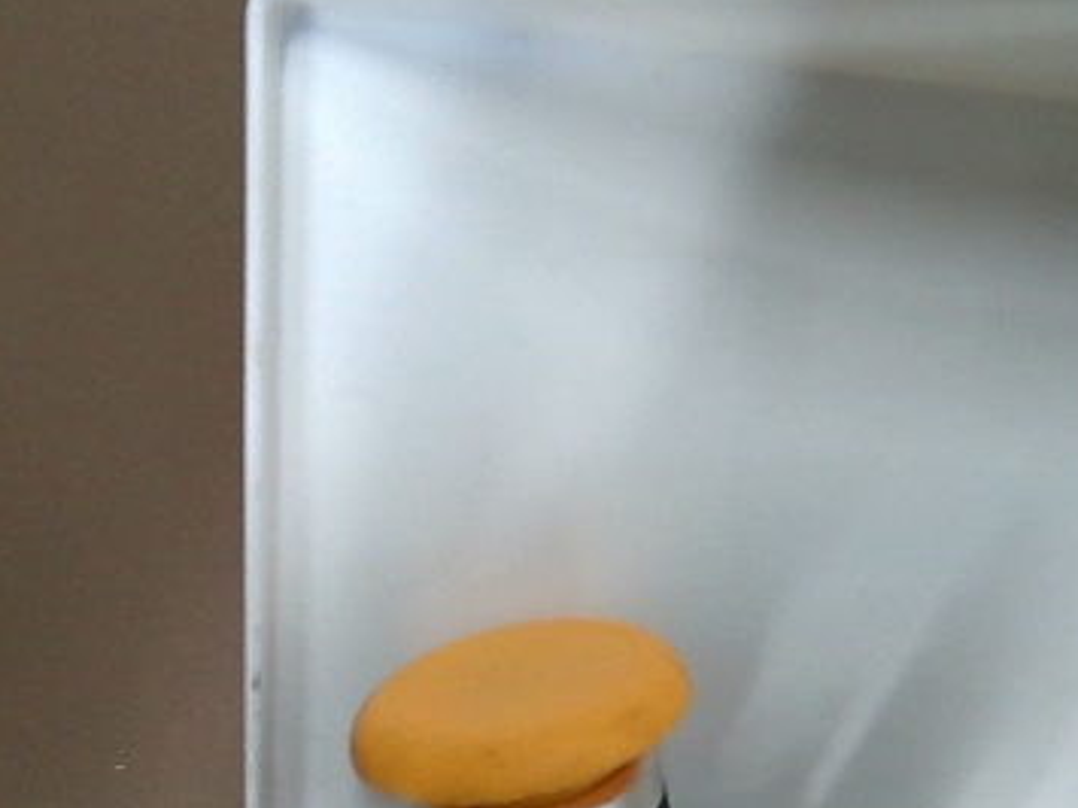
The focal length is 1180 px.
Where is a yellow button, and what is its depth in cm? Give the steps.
Location: (535, 709)
Edge pixels: (350, 749), (683, 683)
Apparent span = sqrt((683 - 350)^2 + (749 - 683)^2) = 339 px
Physical span: about 3.9 cm
Distance = focal length * physical span / apparent span = 1180 * 3.9 / 339 = 13.6 cm
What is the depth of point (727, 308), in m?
0.140
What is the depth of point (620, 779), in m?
0.136
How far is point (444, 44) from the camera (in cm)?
12.4
